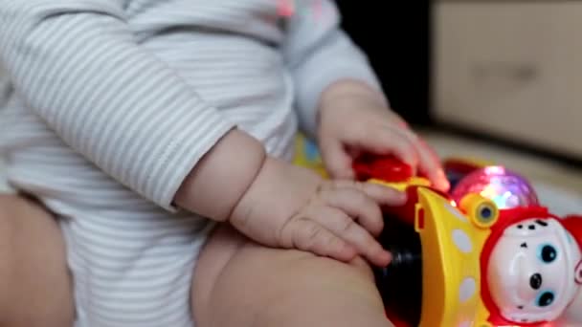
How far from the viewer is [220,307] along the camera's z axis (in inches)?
19.5

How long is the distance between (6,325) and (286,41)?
39 cm

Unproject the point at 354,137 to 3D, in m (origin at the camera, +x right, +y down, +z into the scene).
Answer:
(0.06, -0.02, 0.64)

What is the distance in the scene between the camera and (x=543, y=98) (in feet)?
4.50

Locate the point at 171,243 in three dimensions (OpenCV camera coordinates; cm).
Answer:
(-10, 6, 56)

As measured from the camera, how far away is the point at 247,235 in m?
0.52

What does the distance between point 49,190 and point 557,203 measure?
1.71 feet

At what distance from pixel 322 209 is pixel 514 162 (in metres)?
0.93

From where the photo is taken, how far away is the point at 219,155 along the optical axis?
496 millimetres

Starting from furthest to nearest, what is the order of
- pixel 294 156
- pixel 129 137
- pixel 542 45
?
1. pixel 542 45
2. pixel 294 156
3. pixel 129 137

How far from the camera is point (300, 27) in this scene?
75 centimetres

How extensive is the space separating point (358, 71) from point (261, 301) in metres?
0.34

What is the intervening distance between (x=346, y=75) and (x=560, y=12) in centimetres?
75

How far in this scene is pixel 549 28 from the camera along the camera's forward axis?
1.33m

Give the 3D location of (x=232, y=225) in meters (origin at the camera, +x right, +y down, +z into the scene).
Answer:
(-0.05, 0.05, 0.55)

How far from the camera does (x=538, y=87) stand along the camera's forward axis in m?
1.38

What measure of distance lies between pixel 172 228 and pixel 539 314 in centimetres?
28

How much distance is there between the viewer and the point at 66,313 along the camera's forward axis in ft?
1.84

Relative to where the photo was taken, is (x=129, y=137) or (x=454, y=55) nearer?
(x=129, y=137)

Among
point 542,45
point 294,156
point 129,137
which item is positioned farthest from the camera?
point 542,45

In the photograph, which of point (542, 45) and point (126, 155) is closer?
point (126, 155)

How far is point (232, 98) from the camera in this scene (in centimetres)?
59

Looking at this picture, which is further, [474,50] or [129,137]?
[474,50]
